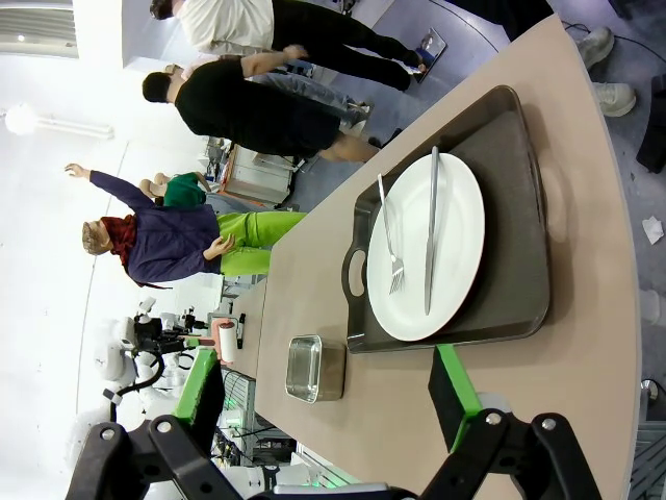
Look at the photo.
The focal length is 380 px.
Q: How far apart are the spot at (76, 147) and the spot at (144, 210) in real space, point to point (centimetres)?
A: Roughly 356.8 cm.
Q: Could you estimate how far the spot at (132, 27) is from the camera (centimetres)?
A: I'd estimate 321.1 cm.
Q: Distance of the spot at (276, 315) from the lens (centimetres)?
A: Maybe 115.9 cm.
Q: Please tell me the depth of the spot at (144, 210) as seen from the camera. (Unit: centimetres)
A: The camera is 202.3 cm from the spot at (144, 210).
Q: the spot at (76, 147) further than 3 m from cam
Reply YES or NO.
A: YES.
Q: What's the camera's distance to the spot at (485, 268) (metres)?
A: Close to 0.407 m.
